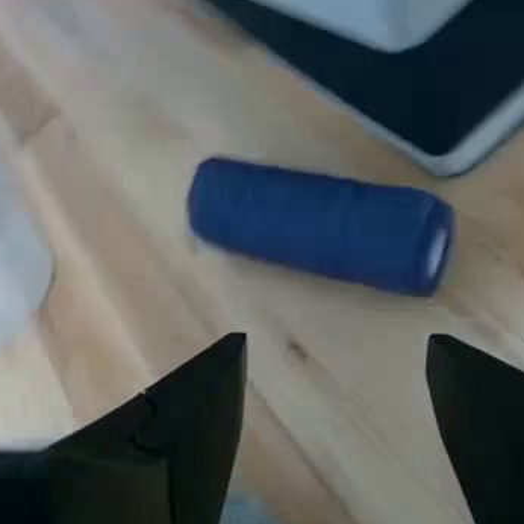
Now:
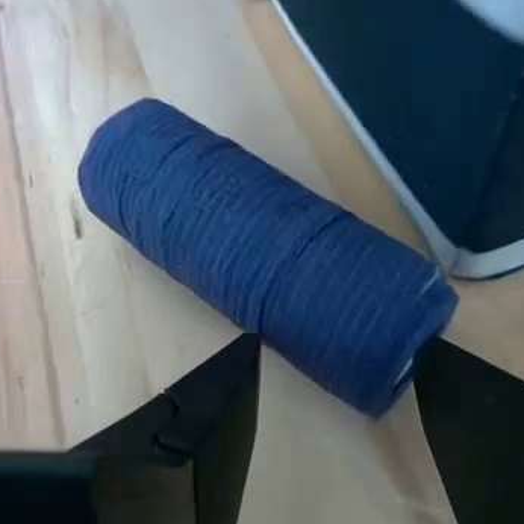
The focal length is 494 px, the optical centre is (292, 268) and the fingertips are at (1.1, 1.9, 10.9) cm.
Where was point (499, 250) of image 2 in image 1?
[468, 142]
